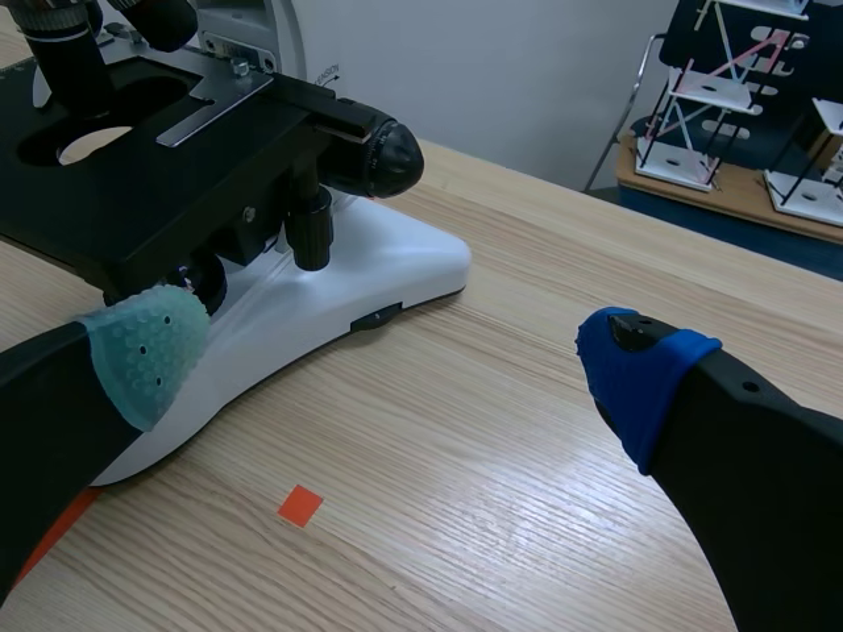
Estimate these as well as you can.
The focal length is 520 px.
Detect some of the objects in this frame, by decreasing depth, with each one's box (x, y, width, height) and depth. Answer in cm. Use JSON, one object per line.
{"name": "blue chair", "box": [585, 0, 258, 280], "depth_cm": 113.8}
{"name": "white tiered model structure", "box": [764, 99, 79, 127], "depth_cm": 102.0}
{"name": "white tiered model structure", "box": [636, 0, 174, 191], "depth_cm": 92.9}
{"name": "small orange square", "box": [278, 485, 45, 43], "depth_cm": 30.2}
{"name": "black and white microscope", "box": [0, 0, 470, 485], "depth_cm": 20.9}

